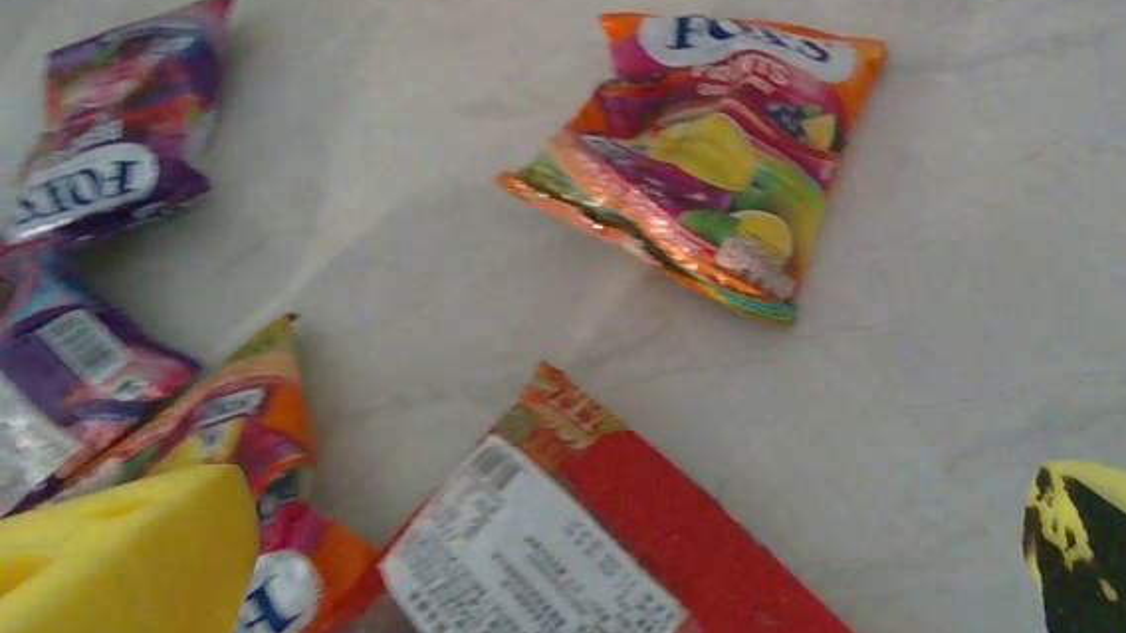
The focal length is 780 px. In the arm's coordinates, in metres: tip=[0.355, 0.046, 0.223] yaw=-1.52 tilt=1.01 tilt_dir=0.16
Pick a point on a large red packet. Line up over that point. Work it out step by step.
Large red packet: at (573, 566)
Where the gripper would land: (735, 612)
Error right in the image ≈ -0.050 m
Error up in the image ≈ 0.014 m
Image right, in the arm's axes = (cos(yaw), sin(yaw)) = (cos(-1.52), sin(-1.52)) = (0.051, -0.999)
Image up, in the arm's axes = (-sin(yaw), cos(yaw)) = (0.999, 0.051)
Move = error right · image right + error up · image up = -0.050 · (0.051, -0.999) + 0.014 · (0.999, 0.051) = (0.011, 0.051) m
New position = tip + move = (0.355, 0.046) + (0.011, 0.051) = (0.366, 0.097) m
Distance to move = √(0.011² + 0.051²) = 0.052 m
Lined up before moving (within 0.02 m)? 0.052 ≥ 0.02, so no
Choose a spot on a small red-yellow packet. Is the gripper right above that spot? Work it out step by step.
Small red-yellow packet: at (704, 161)
Where the gripper would land: (735, 612)
Error right in the image ≈ 0.001 m
Error up in the image ≈ 0.155 m
Image right, in the arm's axes = (cos(yaw), sin(yaw)) = (cos(-1.52), sin(-1.52)) = (0.051, -0.999)
Image up, in the arm's axes = (-sin(yaw), cos(yaw)) = (0.999, 0.051)
Move = error right · image right + error up · image up = 0.001 · (0.051, -0.999) + 0.155 · (0.999, 0.051) = (0.155, 0.007) m
New position = tip + move = (0.355, 0.046) + (0.155, 0.007) = (0.510, 0.053) m
Distance to move = √(0.155² + 0.007²) = 0.155 m
Lined up (within 0.02 m)? 0.155 ≥ 0.02, so no
